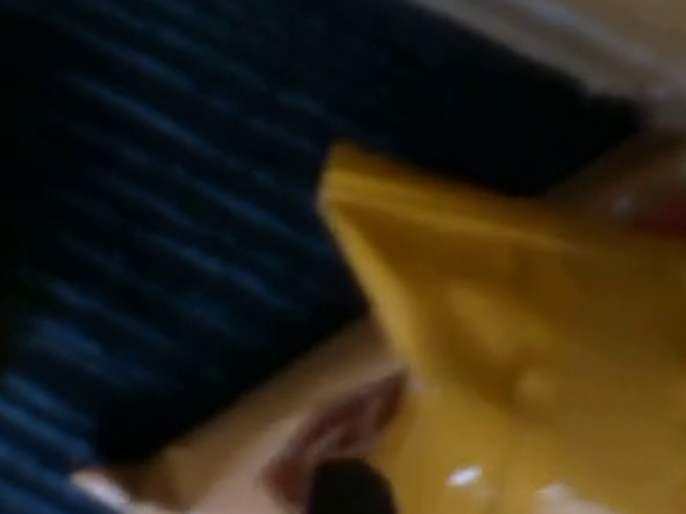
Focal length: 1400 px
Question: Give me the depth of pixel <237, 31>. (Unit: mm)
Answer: 165 mm

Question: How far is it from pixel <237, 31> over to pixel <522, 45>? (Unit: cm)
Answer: 3.4 cm

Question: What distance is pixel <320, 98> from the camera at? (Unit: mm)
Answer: 167 mm

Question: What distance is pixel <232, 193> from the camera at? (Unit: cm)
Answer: 16.8 cm

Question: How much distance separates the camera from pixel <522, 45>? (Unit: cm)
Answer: 16.7 cm

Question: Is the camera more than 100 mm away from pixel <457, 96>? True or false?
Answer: True

